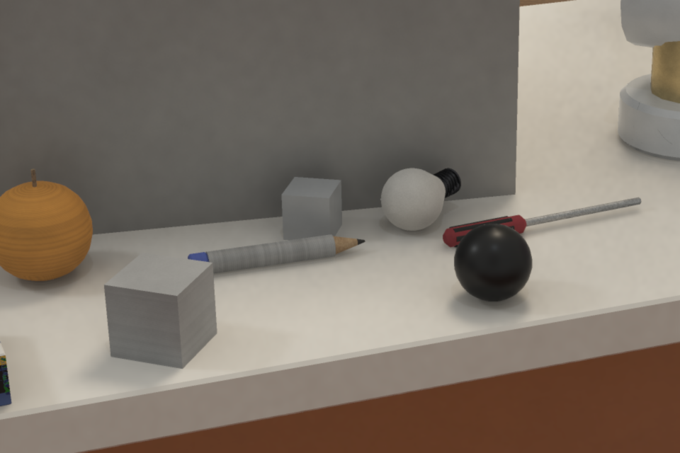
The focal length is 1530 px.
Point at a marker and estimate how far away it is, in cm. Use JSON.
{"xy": [275, 253], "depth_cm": 88.7}
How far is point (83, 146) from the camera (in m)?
0.919
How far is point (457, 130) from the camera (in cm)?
96.0
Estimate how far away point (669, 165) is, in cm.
102.4
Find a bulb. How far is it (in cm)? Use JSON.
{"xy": [417, 197], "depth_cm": 91.3}
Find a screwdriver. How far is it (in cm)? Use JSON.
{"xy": [521, 223], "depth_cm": 92.0}
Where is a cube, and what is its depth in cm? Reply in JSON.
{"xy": [312, 208], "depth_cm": 91.5}
